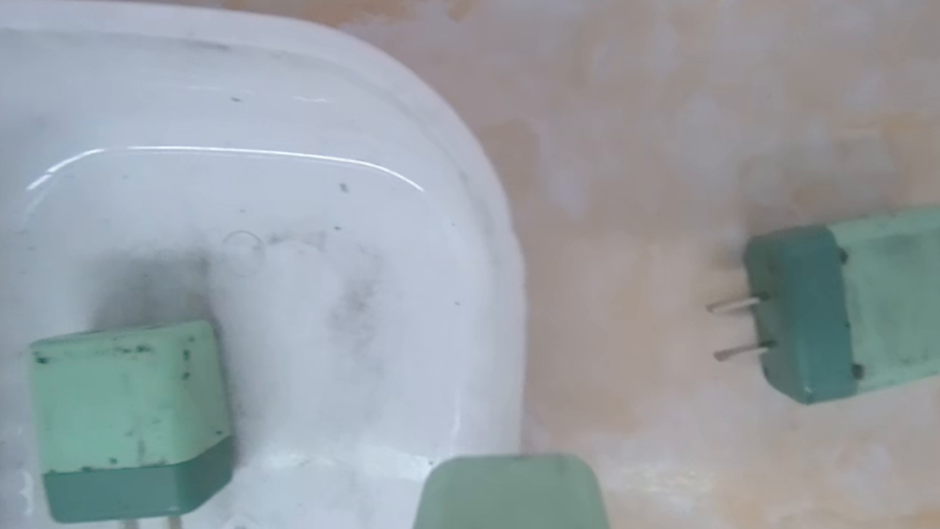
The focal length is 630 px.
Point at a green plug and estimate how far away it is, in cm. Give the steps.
Pixel: (860, 289)
Endpoints: (826, 225), (854, 394)
Size in pixels = √((854 − 826)² + (394 − 225)²) = 171 px
Physical size ≈ 4.0 cm
Distance from the camera = focal length × physical size ÷ size in pixels = 630 × 4.0 ÷ 171 = 14.7 cm
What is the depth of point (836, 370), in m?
0.157
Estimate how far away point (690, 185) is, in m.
0.179
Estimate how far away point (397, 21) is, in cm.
17.5
